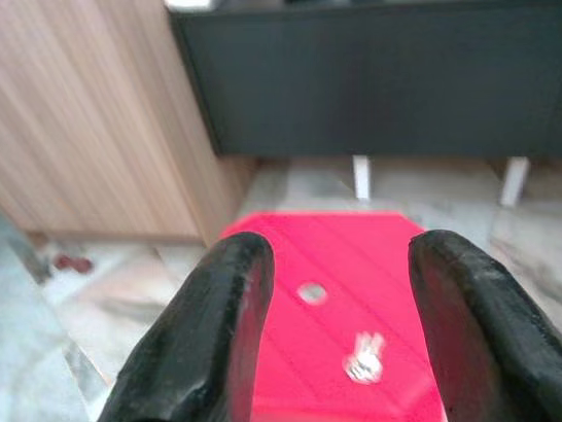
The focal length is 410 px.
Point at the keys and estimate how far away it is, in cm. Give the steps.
Pixel: (362, 357)
Edges: (349, 357), (380, 358)
Size in the image = sqrt((380 - 349)^2 + (358 - 357)^2) = 31 px
Real size ≈ 2.9 cm
Depth = focal length * real size / size in the image = 410 * 2.9 / 31 = 38.4 cm
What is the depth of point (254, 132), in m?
1.003
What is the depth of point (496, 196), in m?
1.191
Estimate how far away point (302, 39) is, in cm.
84.0
